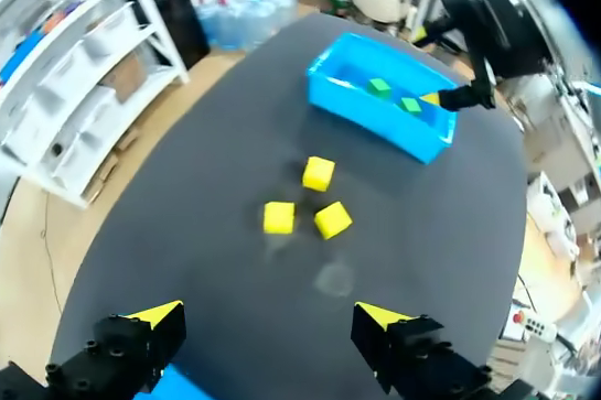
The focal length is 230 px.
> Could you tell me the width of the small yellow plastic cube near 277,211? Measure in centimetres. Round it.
~3 centimetres
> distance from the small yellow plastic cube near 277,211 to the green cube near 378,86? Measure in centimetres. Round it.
~27 centimetres
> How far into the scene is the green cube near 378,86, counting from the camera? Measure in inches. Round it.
~12 inches
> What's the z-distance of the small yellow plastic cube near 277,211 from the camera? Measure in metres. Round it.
~0.27 metres
